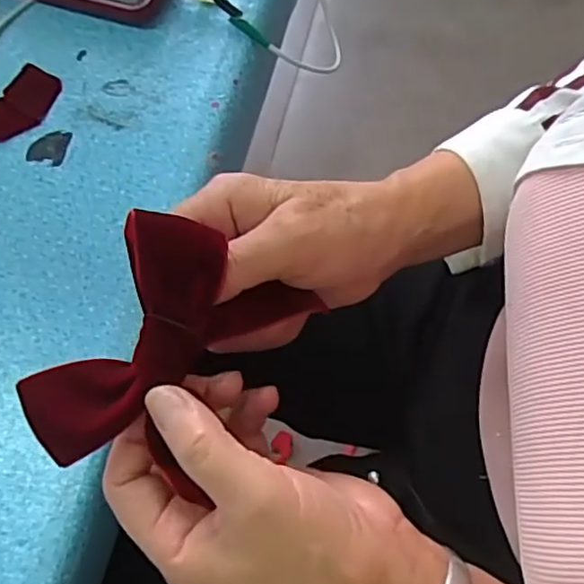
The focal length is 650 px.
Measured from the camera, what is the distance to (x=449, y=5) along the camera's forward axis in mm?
1509

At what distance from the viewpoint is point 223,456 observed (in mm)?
237

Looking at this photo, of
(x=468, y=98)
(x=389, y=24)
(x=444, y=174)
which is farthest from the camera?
(x=389, y=24)

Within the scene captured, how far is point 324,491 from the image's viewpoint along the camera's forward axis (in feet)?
0.809

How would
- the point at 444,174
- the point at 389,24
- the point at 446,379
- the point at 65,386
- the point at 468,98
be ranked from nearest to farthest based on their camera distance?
the point at 65,386 → the point at 444,174 → the point at 446,379 → the point at 468,98 → the point at 389,24

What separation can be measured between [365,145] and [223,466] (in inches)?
44.47

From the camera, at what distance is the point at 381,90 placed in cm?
125.5

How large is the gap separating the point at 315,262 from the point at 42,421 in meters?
0.128

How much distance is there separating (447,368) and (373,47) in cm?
97.0

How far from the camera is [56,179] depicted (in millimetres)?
411

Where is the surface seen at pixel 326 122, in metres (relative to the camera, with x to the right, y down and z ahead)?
(0.068, -0.329, 1.266)

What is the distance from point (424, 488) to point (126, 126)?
298 millimetres

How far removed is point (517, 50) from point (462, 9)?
0.266 m

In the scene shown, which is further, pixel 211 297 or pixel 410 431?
pixel 410 431

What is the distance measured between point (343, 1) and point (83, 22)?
3.492ft

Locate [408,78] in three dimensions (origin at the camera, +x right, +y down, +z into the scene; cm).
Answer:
(22.4, -41.0, 126.0)

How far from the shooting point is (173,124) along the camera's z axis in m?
0.424

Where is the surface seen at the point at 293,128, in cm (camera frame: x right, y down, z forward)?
(0.3, -31.7, 126.4)

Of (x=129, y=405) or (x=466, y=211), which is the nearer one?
(x=129, y=405)

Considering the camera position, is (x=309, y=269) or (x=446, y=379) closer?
(x=309, y=269)

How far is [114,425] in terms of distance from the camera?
25.2cm

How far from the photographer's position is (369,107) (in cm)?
126.4

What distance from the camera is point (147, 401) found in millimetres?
255
